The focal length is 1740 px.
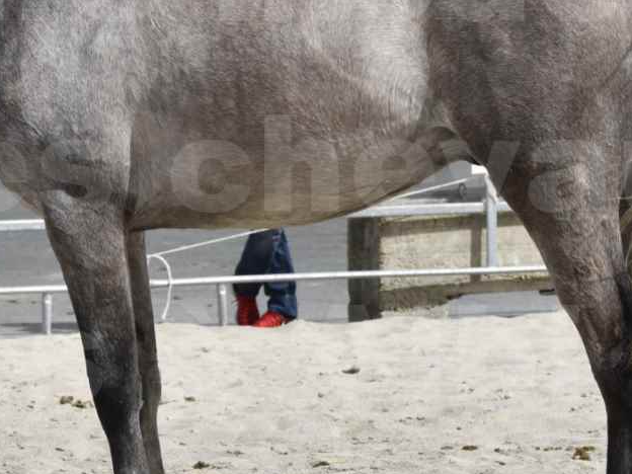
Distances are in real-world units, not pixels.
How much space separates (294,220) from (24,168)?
68 centimetres

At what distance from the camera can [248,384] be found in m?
6.58

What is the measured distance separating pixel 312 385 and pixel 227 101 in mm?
2616

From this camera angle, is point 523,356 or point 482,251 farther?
point 482,251

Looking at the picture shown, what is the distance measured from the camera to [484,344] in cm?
718

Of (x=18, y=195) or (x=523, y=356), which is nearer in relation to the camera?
(x=18, y=195)

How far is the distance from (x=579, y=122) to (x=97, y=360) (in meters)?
1.29

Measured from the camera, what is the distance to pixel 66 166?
13.6ft

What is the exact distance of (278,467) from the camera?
18.4 feet

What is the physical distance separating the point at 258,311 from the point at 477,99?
425 cm

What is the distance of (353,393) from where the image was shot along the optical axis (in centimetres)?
650

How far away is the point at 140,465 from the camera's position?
171 inches

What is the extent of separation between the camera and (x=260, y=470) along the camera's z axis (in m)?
5.58

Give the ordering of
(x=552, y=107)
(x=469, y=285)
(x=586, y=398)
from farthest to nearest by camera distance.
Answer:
(x=469, y=285) → (x=586, y=398) → (x=552, y=107)

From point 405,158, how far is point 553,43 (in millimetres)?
451

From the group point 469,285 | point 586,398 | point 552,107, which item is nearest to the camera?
point 552,107

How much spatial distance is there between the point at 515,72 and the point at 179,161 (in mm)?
830

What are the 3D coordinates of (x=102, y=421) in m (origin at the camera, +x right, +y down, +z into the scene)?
(-0.52, 0.45, 4.25)

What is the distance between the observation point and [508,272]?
317 inches

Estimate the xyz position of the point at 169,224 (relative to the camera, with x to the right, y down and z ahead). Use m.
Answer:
(-0.37, -0.03, 4.33)

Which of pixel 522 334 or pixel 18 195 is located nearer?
pixel 18 195

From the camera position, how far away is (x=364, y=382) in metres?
6.66

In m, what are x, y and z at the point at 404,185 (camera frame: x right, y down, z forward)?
(0.22, -0.13, 4.30)
